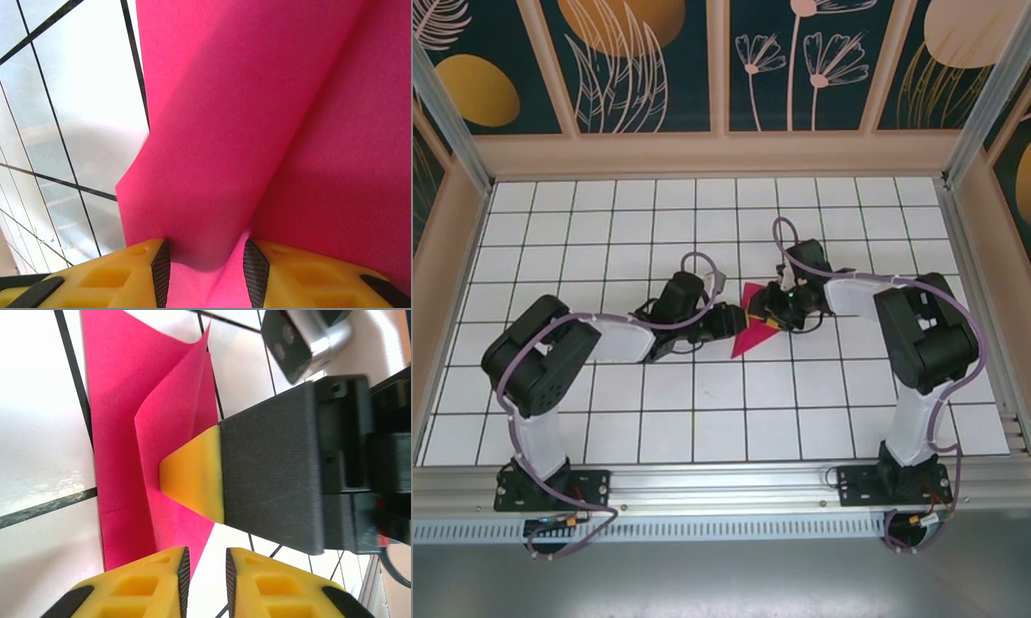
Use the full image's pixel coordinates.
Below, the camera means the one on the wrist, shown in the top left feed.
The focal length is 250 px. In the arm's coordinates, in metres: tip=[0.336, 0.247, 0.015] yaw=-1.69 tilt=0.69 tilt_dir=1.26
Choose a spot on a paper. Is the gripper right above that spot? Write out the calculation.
Paper: pixel (257, 128)
Going straight down, the gripper lands at: (213, 247)
Gap right in the image ~ 0.014 m
Gap up in the image ~ 0.046 m
Image right, in the arm's axes = (cos(yaw), sin(yaw)) = (cos(-1.69), sin(-1.69)) = (-0.119, -0.993)
Image up, in the arm's axes = (-sin(yaw), cos(yaw)) = (0.993, -0.119)
Move = gap right * image right + gap up * image up = 0.014 * (-0.119, -0.993) + 0.046 * (0.993, -0.119) = (0.044, -0.019) m
New position = tip + move = (0.336, 0.247) + (0.044, -0.019) = (0.380, 0.228) m
Length of the move = sqrt(0.044**2 + (-0.019)**2) = 0.048 m
Lined up (within 0.02 m)? 0.048 >= 0.02, so no
